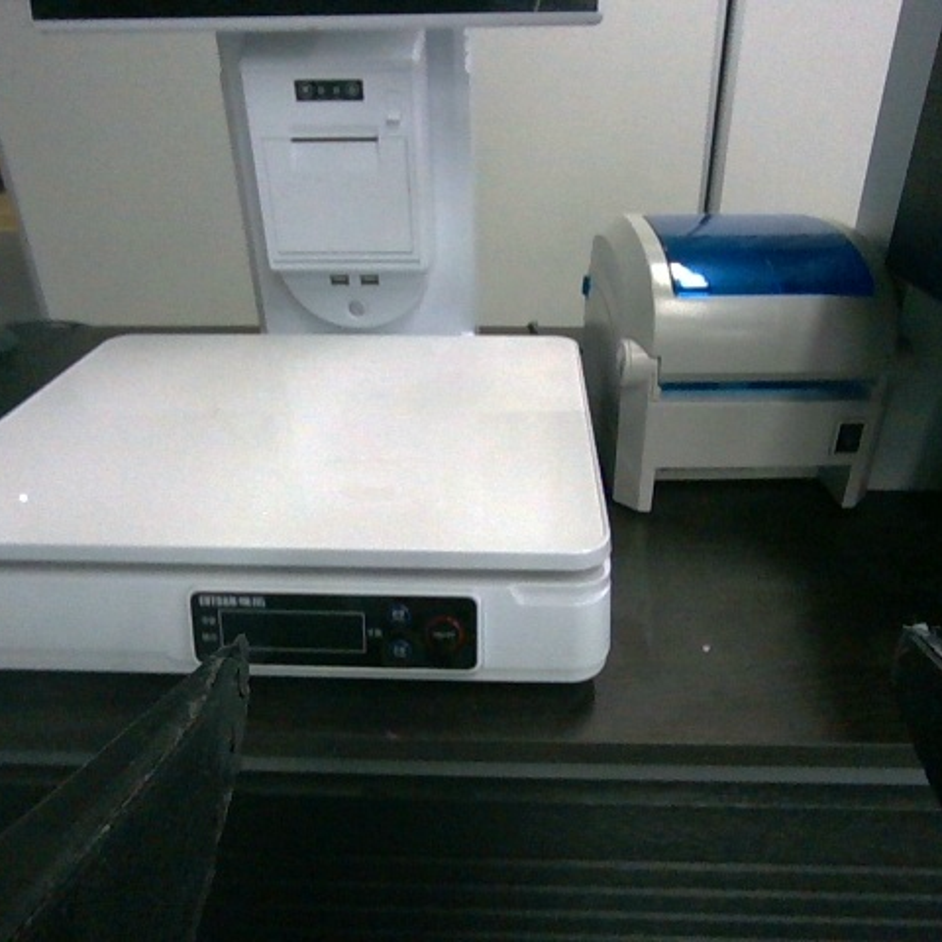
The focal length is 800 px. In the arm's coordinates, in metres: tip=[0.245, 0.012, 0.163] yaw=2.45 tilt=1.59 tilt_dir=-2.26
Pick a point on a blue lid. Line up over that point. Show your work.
Blue lid: at (752, 352)
Going straight down, the gripper lands: below the image
Offset right in the image ~ 0.147 m
Offset up in the image ~ 0.388 m
Image right, in the arm's axes = (cos(yaw), sin(yaw)) = (cos(2.45), sin(2.45)) = (-0.770, 0.638)
Image up, in the arm's axes = (-sin(yaw), cos(yaw)) = (-0.638, -0.770)
Move = offset right * image right + offset up * image up = 0.147 * (-0.770, 0.638) + 0.388 * (-0.638, -0.770) = (-0.361, -0.205) m
New position = tip + move = (0.245, 0.012) + (-0.361, -0.205) = (-0.116, -0.193) m
Distance to move = sqrt((-0.361)**2 + (-0.205)**2) = 0.415 m
Lined up before the move (within 0.02 m)? 0.415 >= 0.02, so no
